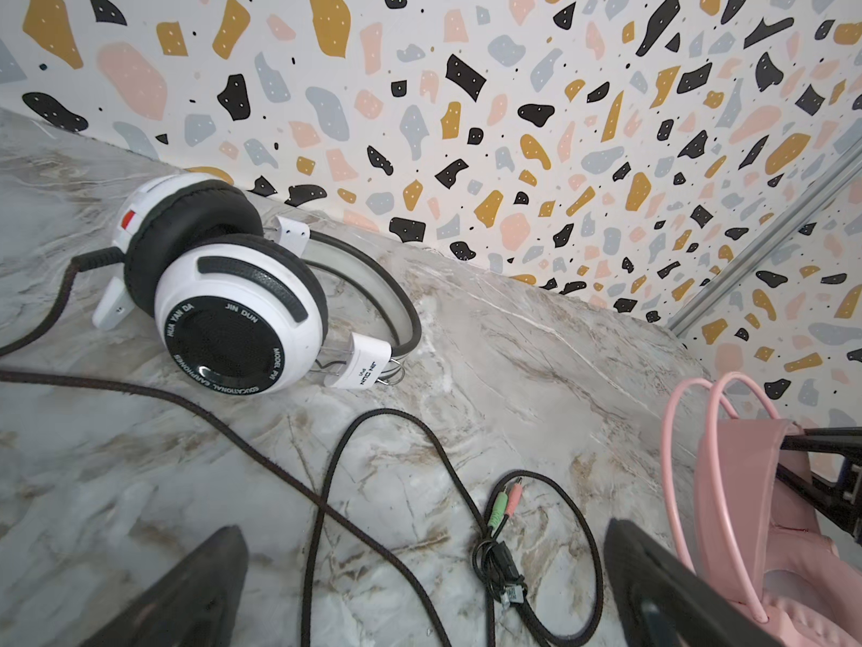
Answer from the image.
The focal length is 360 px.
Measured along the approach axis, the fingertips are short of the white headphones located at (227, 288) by 129 millimeters.
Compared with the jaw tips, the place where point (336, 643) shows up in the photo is lower.
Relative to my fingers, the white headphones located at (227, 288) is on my left.
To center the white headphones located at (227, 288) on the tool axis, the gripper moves 107 millimeters to the left and 23 millimeters up.
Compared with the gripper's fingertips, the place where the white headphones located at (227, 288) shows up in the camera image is higher.
